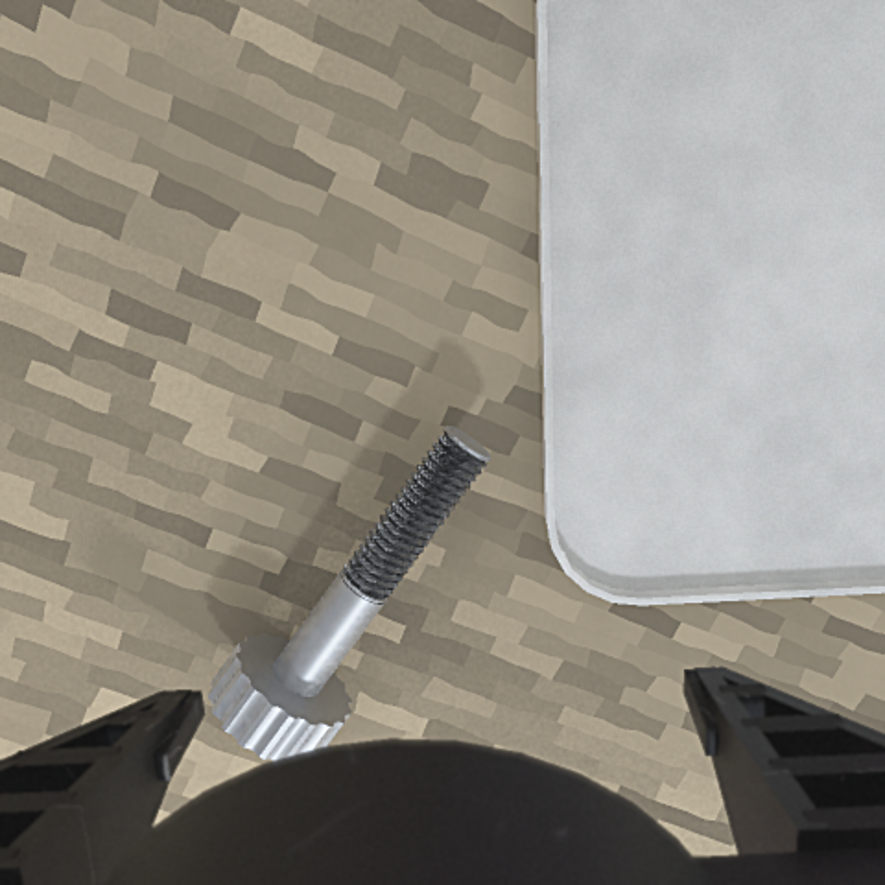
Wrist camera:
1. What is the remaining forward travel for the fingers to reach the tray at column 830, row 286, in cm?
21.4 centimeters
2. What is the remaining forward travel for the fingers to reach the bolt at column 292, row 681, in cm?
17.1 centimeters
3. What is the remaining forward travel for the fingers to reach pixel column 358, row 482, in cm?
20.7 centimeters
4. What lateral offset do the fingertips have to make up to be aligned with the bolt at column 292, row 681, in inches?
left 2.6 inches
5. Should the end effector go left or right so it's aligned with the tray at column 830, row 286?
right
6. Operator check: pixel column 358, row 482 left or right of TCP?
left
